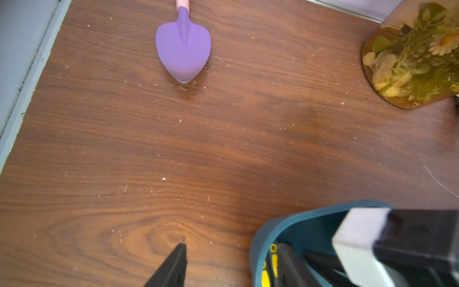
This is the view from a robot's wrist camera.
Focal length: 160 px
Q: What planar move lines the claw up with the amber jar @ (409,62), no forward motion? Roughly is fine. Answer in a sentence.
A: Translate 24 cm right and 10 cm up.
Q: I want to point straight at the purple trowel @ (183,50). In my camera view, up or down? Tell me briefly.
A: Looks like up.
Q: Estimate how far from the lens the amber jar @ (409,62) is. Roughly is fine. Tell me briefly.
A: Maybe 22 cm.
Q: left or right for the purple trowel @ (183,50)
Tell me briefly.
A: Left for the purple trowel @ (183,50).
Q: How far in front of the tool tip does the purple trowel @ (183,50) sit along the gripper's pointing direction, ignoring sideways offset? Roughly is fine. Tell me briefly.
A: Approximately 19 cm.
